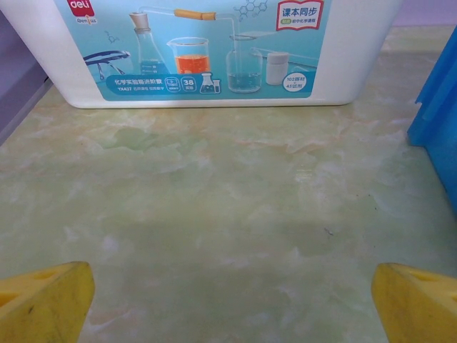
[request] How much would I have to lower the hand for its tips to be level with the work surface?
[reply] 6.9 cm
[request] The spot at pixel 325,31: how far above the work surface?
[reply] 7.3 cm
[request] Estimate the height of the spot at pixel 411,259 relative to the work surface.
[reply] 0.0 cm
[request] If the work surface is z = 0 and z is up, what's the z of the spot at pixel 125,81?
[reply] 3.5 cm
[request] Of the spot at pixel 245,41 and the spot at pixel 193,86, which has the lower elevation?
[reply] the spot at pixel 193,86
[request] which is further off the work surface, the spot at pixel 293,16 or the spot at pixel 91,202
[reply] the spot at pixel 293,16
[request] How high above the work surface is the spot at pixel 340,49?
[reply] 5.9 cm
